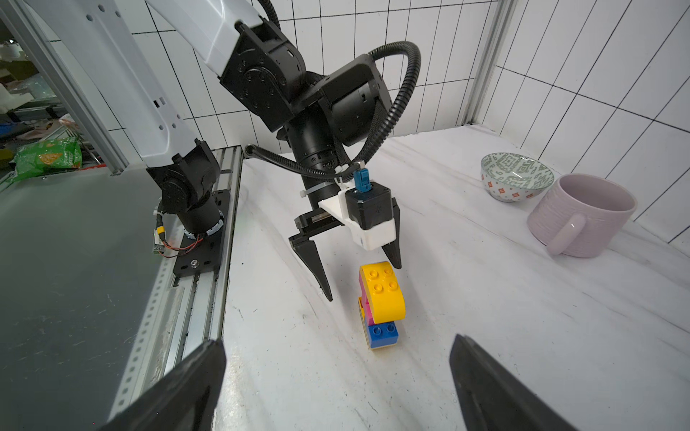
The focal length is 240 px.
1. How far is the blue square brick seen at (383, 333) displaced sideways from the gripper fingers (centimeters)?
5.4 centimetres right
2. What lateral offset separates the yellow oblong brick seen at (383, 295) from the gripper's fingertips (centimeters)?
4.8 centimetres right
3. What depth would a depth sensor at the camera report for the blue square brick seen at (383, 333) (centimeters)?
Approx. 27.7 centimetres
4. Please estimate how far the yellow oblong brick seen at (383, 295) lies ahead of the gripper tips along its pointing axis. [centimeters]
Approx. 12.8 centimetres
